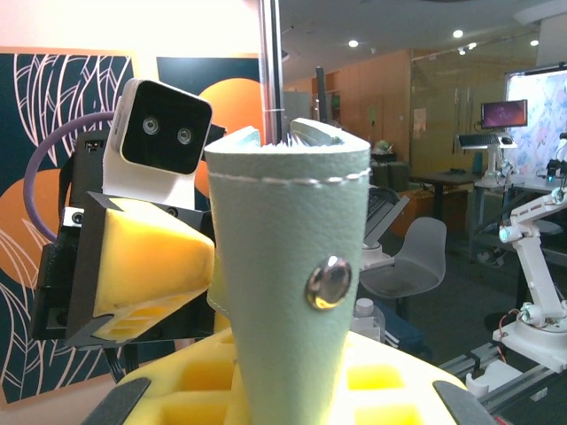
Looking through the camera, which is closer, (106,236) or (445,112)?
(106,236)

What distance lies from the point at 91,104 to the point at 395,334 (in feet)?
2.677

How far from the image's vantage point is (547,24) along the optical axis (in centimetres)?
373.5

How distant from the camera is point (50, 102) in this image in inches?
23.31

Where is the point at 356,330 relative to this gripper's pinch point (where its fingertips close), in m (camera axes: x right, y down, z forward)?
(0.179, 0.246, 0.750)

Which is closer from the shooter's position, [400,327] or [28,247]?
[28,247]

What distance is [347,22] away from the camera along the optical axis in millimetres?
4126

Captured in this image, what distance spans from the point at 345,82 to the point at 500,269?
133.75 inches

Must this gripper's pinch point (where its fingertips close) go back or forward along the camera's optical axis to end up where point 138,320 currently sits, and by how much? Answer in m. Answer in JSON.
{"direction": "forward", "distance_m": 0.034}

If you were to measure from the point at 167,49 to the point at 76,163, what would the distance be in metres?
0.510

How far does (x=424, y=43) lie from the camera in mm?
4564

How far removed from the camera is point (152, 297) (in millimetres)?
110

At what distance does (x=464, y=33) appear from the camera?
4.281 metres

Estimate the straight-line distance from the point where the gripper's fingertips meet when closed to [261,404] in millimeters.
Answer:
40

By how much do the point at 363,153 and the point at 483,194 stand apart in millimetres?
3736

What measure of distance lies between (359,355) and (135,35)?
0.716 metres

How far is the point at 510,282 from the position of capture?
2972 mm

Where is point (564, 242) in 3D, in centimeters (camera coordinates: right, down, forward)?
(195.4, 19.1, 239.5)

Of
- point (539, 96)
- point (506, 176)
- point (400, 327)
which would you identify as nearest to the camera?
point (400, 327)

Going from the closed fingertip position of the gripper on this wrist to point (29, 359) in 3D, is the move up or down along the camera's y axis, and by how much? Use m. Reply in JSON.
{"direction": "down", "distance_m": 0.238}

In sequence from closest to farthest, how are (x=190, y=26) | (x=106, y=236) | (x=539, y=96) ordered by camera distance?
(x=106, y=236) < (x=190, y=26) < (x=539, y=96)

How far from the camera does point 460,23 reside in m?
4.064

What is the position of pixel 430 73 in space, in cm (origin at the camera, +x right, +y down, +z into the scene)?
(184.9, -175.5, 433.8)

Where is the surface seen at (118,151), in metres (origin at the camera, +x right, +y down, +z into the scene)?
(-0.081, -0.031, 0.172)

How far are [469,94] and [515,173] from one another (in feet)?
4.120

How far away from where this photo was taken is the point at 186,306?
18.4 centimetres
